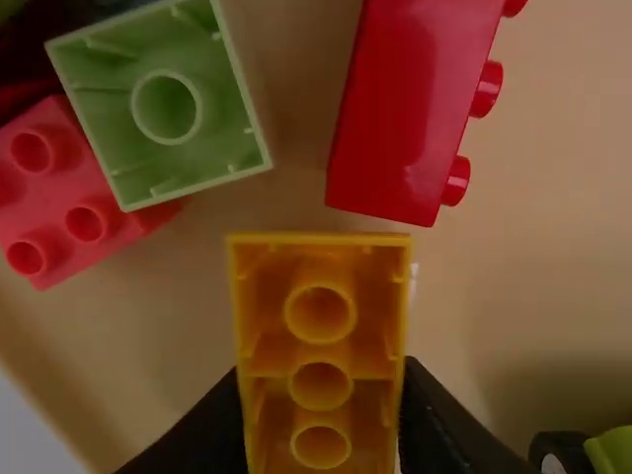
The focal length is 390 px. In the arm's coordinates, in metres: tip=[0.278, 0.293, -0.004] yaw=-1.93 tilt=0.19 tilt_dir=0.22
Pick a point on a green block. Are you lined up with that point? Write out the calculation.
Green block: pixel (152, 78)
Where the gripper would land: (326, 380)
Error right in the picture ≈ -0.031 m
Error up in the picture ≈ 0.068 m
Picture right, in the arm's axes = (cos(yaw), sin(yaw)) = (cos(-1.93), sin(-1.93)) = (-0.352, -0.936)
Picture up, in the arm's axes = (-sin(yaw), cos(yaw)) = (0.936, -0.352)
Move = error right · picture right + error up · picture up = -0.031 · (-0.352, -0.936) + 0.068 · (0.936, -0.352) = (0.075, 0.005) m
Goal = tip + move = (0.278, 0.293) + (0.075, 0.005) = (0.353, 0.298) m
Length of the move = √(0.075² + 0.005²) = 0.075 m
Lined up (within 0.02 m)? 0.075 ≥ 0.02, so no
